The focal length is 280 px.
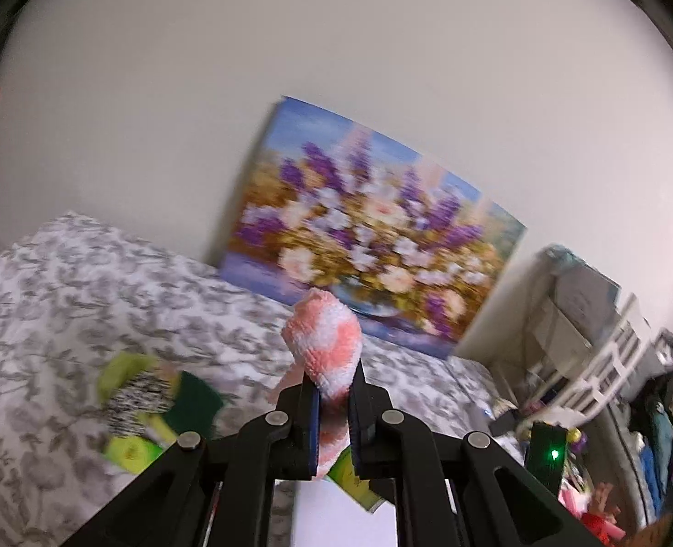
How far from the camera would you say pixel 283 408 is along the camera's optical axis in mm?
82

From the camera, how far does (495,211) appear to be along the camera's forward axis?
0.537 meters

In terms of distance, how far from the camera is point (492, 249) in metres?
0.568

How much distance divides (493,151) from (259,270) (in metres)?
0.571

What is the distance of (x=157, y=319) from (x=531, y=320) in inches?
37.71

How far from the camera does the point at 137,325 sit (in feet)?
1.195

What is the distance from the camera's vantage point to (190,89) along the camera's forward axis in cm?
43.1

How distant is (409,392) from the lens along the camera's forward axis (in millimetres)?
512

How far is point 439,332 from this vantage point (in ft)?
2.081

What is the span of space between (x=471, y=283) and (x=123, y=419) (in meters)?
0.672

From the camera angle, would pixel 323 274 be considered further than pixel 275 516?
Yes

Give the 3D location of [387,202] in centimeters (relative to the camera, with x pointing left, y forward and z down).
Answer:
(-9.9, 52.4, -13.8)

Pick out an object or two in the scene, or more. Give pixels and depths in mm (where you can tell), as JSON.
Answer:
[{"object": "chair", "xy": [604, 365]}, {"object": "grey floral cover", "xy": [56, 297]}, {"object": "flower painting", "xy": [366, 251], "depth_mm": 557}, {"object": "leopard-print cloth", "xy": [140, 400], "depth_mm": 208}, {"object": "fluffy pink-and-white zigzag sock", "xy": [325, 342], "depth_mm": 88}, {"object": "green sponge", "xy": [195, 402], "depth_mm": 272}]

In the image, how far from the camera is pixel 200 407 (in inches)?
10.78

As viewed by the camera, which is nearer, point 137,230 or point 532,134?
point 532,134

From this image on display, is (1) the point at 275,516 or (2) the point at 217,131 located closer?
(1) the point at 275,516

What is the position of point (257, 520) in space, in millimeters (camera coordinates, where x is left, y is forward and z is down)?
(15, 37, 48)

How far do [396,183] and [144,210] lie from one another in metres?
0.568
